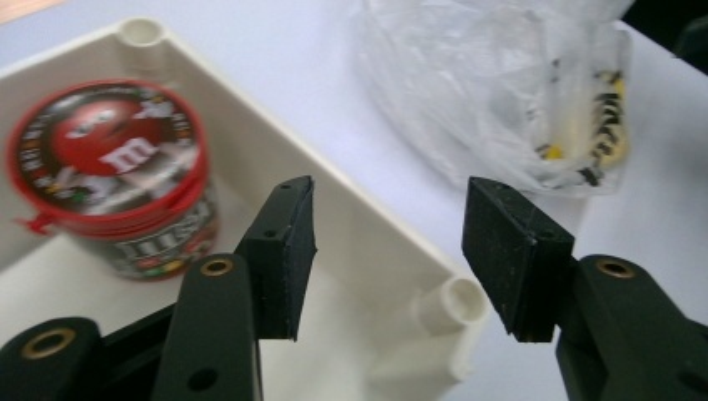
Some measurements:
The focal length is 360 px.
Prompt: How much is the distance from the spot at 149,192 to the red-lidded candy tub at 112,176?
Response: 14 mm

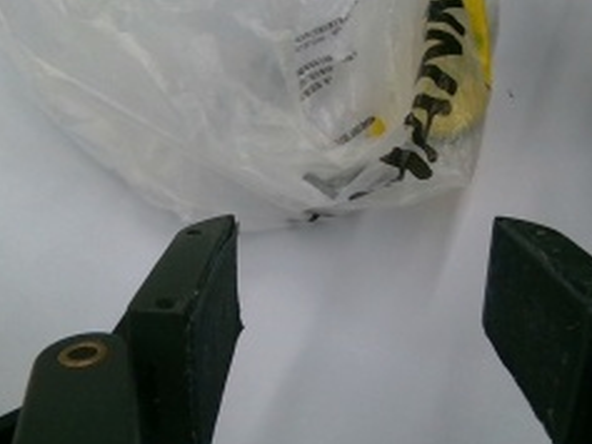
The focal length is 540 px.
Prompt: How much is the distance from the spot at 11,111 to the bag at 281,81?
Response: 111 mm

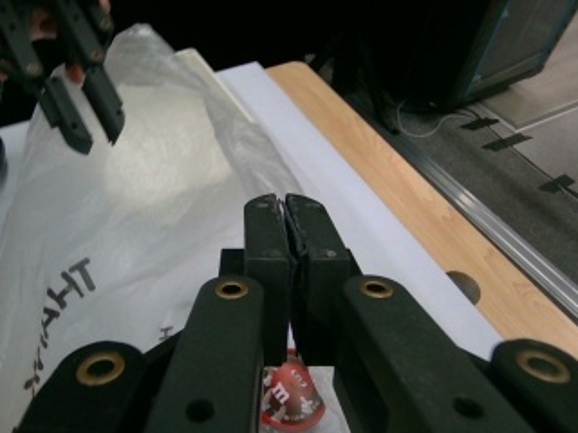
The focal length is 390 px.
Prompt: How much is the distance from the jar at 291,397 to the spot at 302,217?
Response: 265 mm

